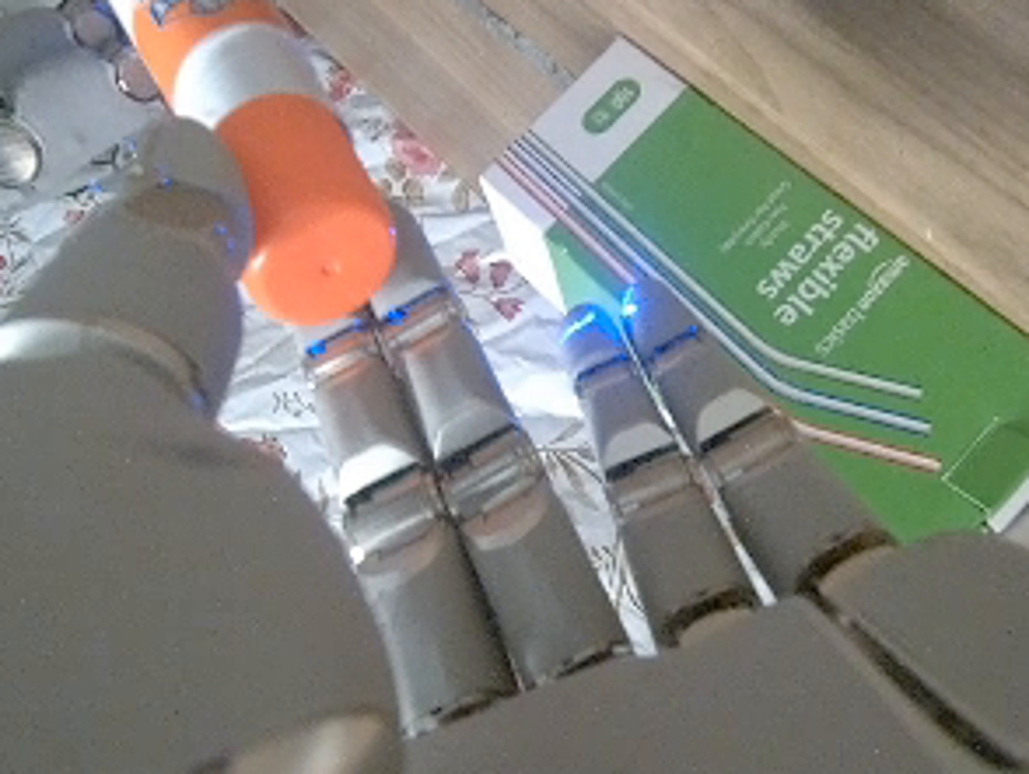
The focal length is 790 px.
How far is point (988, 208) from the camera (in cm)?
20.7
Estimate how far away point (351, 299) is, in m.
0.135
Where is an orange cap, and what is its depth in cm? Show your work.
Position in the image: (323, 250)
Edge pixels: (291, 94), (328, 319)
Size in pixels = √((328 − 291)² + (319 − 94)²) = 228 px
Actual size ≈ 3.7 cm
Distance from the camera = focal length × actual size ÷ size in pixels = 790 × 3.7 ÷ 228 = 12.8 cm
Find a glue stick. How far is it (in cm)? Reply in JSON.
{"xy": [208, 26], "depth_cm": 14.7}
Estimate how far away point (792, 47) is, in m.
0.222
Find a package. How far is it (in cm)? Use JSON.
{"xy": [635, 187], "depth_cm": 26.8}
